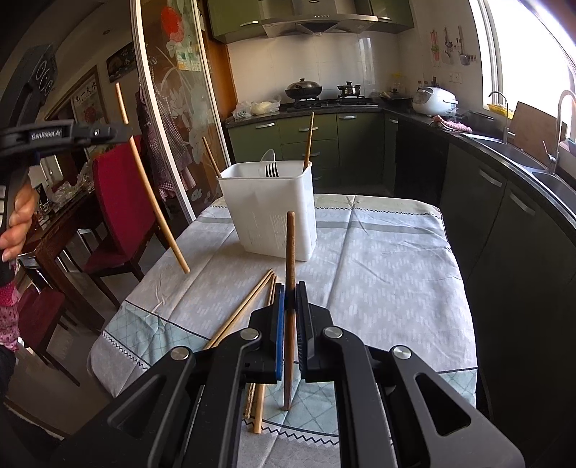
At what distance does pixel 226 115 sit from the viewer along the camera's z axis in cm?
174.3

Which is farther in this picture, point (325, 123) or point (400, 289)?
point (325, 123)

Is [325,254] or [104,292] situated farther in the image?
[104,292]

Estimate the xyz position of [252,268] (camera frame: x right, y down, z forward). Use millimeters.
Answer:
(-60, 55, 387)

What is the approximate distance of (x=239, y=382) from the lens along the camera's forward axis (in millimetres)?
57

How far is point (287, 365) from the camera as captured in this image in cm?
11.8

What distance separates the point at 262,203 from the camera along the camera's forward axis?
12.86 inches

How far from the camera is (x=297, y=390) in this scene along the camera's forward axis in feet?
0.699

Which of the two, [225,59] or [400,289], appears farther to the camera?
[225,59]

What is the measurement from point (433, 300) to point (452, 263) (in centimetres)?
9.4

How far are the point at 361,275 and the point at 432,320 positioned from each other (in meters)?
0.136

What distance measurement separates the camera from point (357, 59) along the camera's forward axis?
5.185 feet

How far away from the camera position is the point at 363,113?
1477 millimetres

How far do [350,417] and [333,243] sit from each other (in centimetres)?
37.1

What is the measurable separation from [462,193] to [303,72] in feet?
5.976

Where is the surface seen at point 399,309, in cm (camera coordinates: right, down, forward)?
(16.0, 10.2, 27.3)

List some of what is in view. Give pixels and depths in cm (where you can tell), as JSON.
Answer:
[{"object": "dark brown chopstick", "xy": [289, 252]}, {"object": "holder", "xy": [270, 212], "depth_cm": 33.3}]

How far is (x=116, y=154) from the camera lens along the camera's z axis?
0.775 m
